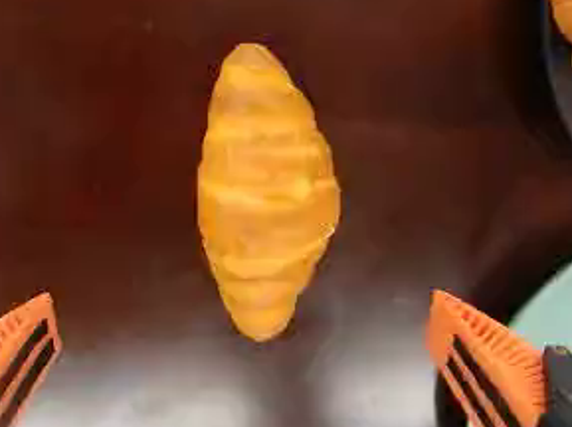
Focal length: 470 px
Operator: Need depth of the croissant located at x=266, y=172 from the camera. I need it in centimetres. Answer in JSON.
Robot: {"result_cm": 20.4}
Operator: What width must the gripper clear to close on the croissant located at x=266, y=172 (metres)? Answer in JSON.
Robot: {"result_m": 0.065}
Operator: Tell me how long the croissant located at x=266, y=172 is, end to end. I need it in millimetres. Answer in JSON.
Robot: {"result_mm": 141}
